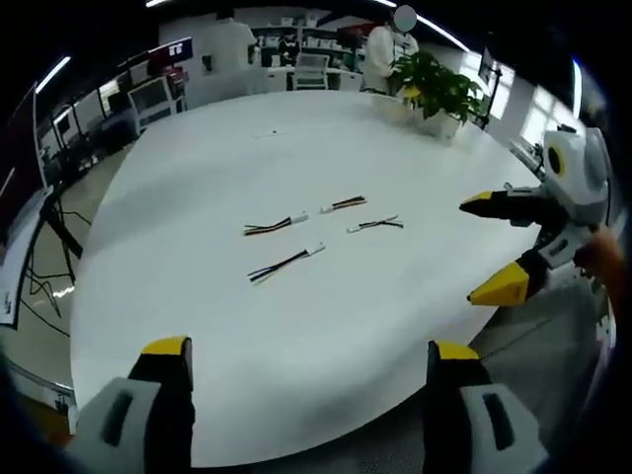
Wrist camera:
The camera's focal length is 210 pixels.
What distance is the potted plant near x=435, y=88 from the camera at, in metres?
0.455 metres

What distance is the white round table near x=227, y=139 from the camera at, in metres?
0.463 metres

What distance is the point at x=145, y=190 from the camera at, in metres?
0.331 metres

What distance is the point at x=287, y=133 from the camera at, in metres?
0.484 metres

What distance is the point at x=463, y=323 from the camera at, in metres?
0.207 metres

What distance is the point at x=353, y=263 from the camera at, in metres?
0.257 metres

